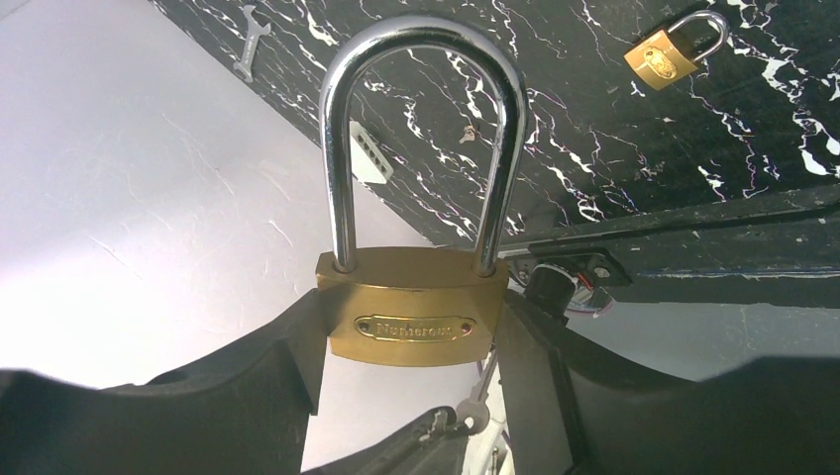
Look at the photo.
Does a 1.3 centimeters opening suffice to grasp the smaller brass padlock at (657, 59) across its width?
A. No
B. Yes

A

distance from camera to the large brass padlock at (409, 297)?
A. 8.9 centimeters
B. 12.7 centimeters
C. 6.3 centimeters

B

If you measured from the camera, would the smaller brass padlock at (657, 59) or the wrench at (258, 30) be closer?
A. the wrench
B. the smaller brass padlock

B

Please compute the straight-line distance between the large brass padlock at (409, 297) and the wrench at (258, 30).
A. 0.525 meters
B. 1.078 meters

A

